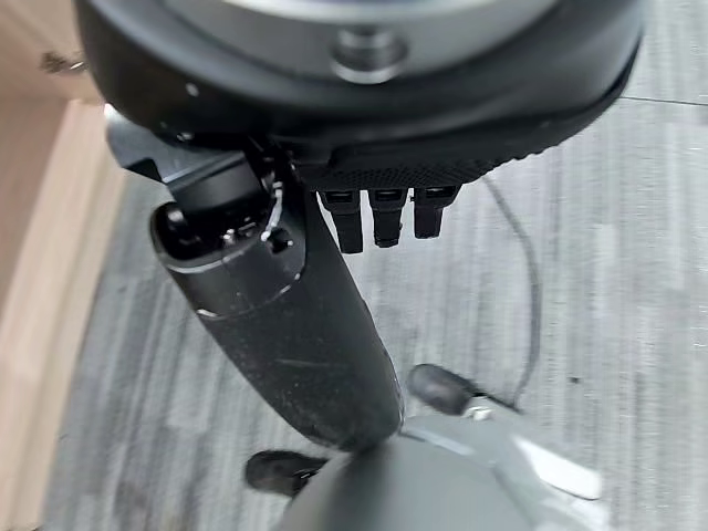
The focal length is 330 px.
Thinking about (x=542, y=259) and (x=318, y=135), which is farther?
(x=542, y=259)

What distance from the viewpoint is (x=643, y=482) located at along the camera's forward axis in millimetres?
479

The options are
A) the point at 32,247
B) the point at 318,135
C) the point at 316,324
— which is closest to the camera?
the point at 318,135

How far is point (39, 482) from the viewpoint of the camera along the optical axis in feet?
1.736

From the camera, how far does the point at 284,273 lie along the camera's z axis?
71 millimetres

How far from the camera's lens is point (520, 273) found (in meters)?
0.564

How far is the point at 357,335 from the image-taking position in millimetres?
93

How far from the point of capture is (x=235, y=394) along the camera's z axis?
56.6 centimetres

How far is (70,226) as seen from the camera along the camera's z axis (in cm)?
52.3

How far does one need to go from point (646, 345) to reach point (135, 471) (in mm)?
842

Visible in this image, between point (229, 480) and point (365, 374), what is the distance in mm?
576

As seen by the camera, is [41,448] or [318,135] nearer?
[318,135]

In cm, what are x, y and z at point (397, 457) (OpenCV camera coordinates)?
(2.0, 7.9, 14.6)

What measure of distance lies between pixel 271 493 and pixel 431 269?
0.452m

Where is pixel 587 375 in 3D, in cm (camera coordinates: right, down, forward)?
(36.3, 15.5, 51.7)

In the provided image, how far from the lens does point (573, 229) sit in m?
0.565

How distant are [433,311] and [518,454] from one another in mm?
386

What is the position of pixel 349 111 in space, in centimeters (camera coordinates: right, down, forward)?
(-0.1, -2.4, 5.0)

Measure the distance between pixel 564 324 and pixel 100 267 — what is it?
0.796 m

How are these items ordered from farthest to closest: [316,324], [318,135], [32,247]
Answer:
[32,247] > [316,324] > [318,135]

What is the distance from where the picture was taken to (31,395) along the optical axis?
0.501 meters

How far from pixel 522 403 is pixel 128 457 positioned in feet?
2.113

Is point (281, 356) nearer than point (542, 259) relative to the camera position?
Yes
